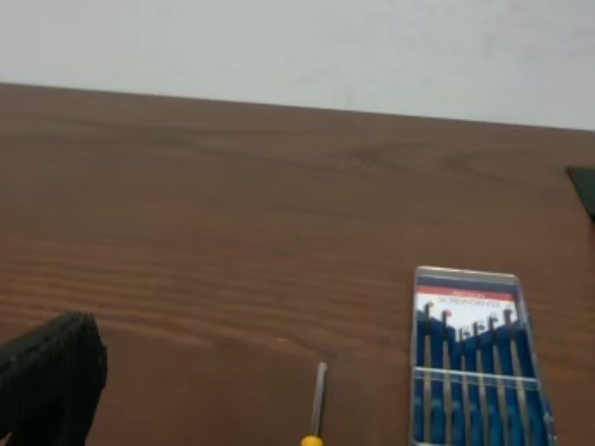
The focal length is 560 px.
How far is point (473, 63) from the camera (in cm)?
59.6
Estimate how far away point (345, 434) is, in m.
0.281
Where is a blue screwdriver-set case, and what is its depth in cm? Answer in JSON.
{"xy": [481, 410], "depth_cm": 28.1}
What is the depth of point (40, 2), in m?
0.608
